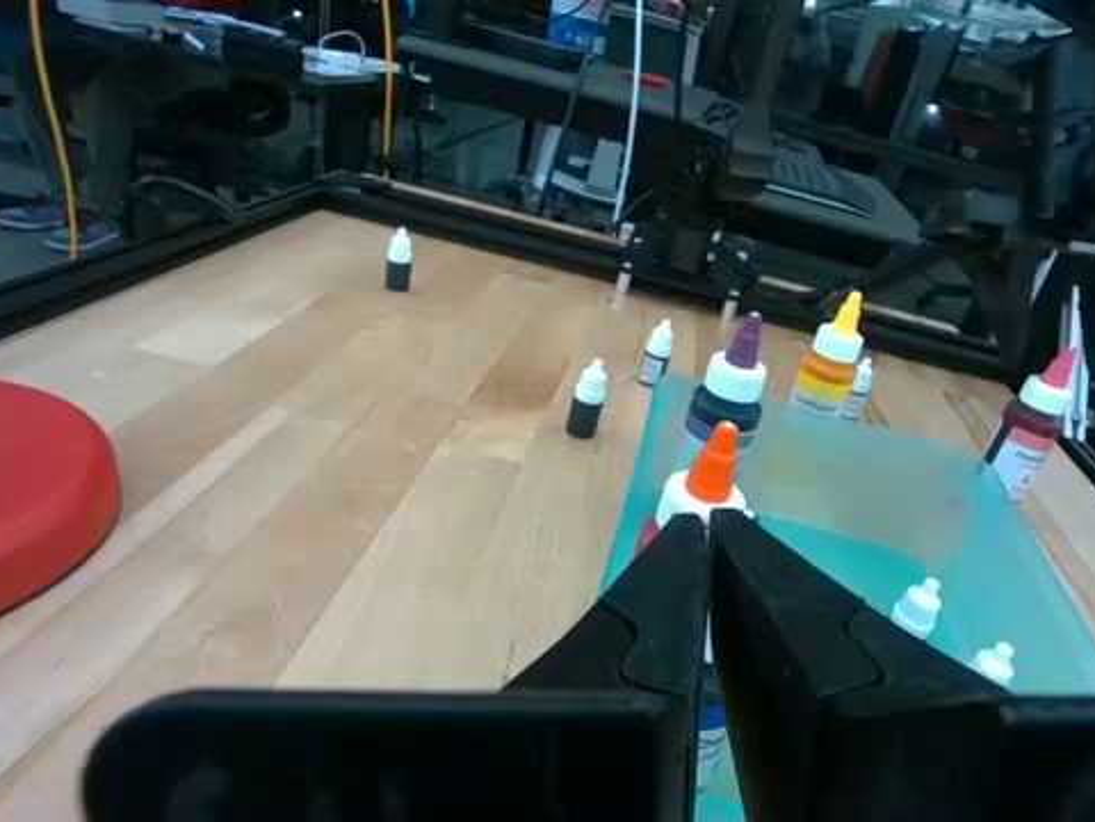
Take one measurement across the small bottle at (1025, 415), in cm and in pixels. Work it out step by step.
Actual size ≈ 3.4 cm
Endpoints: (1006, 406), (1059, 432)
Size in pixels = sqrt((1059 - 1006)^2 + (432 - 406)^2) = 59 px
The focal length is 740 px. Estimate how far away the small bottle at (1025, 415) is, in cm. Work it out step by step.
Distance from the camera = focal length * actual size / size in pixels = 740 * 3.4 / 59 = 42.6 cm
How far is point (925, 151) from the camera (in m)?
2.79
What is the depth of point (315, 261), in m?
0.62
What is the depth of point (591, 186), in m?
2.02
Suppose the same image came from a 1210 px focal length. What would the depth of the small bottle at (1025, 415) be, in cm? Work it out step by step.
Distance from the camera = focal length * actual size / size in pixels = 1210 * 3.4 / 59 = 69.7 cm
